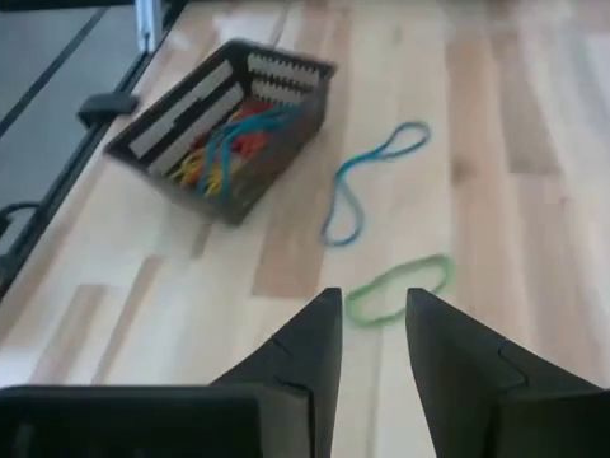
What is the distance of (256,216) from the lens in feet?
1.041

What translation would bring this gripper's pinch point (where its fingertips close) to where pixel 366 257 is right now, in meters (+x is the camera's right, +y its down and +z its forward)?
(0.023, 0.000, 0.172)

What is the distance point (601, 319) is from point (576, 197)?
9.3 cm

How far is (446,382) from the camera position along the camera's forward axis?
0.076m

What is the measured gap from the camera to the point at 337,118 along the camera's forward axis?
36.5 cm

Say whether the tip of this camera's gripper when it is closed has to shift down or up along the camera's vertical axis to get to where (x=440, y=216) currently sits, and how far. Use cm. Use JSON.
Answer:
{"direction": "up", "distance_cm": 2.8}

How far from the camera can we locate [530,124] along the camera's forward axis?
325mm

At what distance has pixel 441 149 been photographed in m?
0.325

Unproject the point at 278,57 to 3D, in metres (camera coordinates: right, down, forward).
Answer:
(-0.021, -0.143, 0.347)

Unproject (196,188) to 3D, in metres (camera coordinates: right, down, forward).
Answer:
(-0.087, -0.032, 0.340)

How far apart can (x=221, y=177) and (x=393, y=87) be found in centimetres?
18.1

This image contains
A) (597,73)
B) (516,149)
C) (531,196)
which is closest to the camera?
(531,196)

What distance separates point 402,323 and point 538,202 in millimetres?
135

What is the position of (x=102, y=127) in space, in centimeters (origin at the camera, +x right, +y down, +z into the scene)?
(-19.6, -9.8, 41.5)

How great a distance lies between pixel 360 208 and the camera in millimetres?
305

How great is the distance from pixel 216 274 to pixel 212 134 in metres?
0.138

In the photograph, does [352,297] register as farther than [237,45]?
No

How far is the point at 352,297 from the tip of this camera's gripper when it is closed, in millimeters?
160

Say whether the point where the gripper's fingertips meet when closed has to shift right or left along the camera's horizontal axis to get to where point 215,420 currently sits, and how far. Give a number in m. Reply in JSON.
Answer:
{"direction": "left", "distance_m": 0.027}

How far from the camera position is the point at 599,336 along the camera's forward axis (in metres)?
0.223

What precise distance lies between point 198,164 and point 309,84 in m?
0.113

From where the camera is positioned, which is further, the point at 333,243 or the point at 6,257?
the point at 6,257

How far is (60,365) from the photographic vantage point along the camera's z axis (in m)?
0.274

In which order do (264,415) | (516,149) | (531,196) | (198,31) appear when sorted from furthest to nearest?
(198,31) → (516,149) → (531,196) → (264,415)

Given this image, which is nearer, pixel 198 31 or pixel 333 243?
pixel 333 243

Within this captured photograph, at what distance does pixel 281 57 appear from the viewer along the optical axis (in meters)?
0.346

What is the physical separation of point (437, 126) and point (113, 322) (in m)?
0.288
